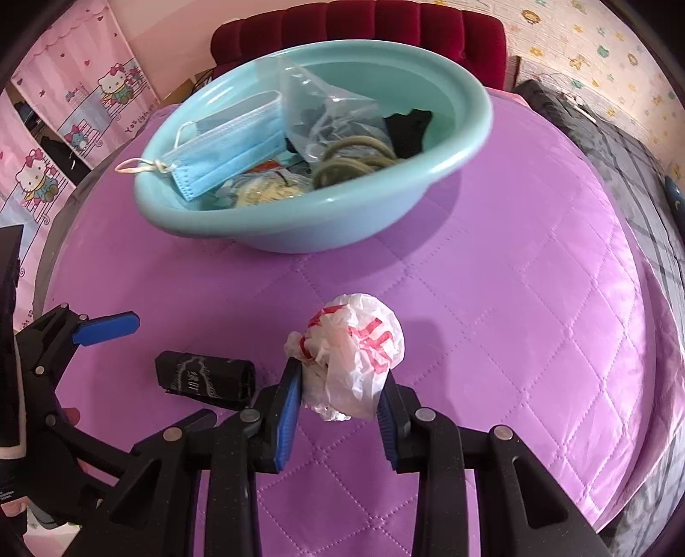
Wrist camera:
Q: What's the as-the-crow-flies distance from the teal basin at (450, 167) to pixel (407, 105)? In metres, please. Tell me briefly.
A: approx 0.169 m
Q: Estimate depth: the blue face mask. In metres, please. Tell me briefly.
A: About 0.149 m from the camera.
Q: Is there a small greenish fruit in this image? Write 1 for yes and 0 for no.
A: 0
